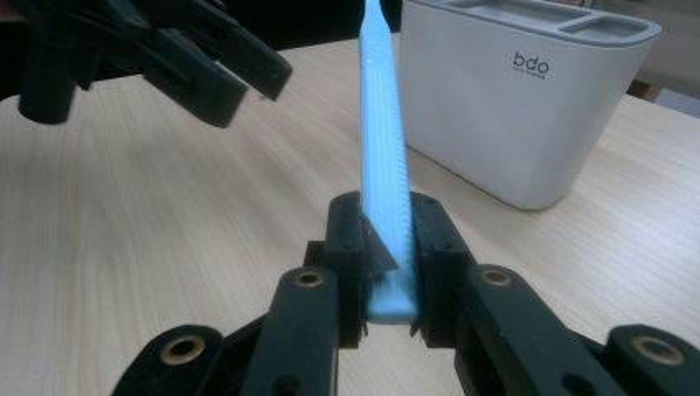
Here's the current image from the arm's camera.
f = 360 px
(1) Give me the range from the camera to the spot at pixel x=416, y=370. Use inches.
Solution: 6.3 inches
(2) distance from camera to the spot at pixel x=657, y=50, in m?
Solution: 1.311 metres
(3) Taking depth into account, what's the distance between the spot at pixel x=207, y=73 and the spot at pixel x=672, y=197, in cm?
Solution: 32.6 centimetres
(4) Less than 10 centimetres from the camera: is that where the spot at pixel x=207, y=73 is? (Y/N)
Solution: N
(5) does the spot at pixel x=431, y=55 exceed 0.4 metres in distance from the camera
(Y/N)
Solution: N
